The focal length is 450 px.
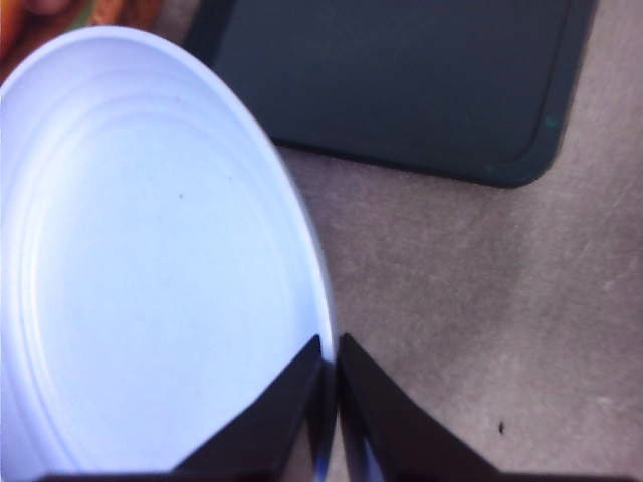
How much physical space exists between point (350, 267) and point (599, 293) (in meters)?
0.130

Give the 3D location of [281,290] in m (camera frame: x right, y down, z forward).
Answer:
(-0.014, 0.015, 0.130)

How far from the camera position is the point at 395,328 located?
0.823 feet

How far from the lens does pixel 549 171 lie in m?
0.253

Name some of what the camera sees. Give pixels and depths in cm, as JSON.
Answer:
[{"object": "tray", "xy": [402, 80], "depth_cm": 29.2}]

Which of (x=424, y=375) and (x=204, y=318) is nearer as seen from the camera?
(x=204, y=318)

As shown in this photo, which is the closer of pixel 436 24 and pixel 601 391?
pixel 601 391

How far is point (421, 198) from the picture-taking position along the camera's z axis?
0.269 m

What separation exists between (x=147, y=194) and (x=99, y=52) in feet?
0.150

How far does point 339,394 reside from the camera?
0.346ft

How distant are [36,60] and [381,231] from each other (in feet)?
0.601

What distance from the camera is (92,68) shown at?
0.146m

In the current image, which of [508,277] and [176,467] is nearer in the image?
[176,467]

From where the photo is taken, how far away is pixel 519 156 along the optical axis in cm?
25.7

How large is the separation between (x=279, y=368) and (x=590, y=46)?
26.3 centimetres

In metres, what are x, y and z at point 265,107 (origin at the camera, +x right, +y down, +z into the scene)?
(-0.044, -0.091, 0.314)

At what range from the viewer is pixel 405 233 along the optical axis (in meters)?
0.265

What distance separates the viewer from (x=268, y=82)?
319mm
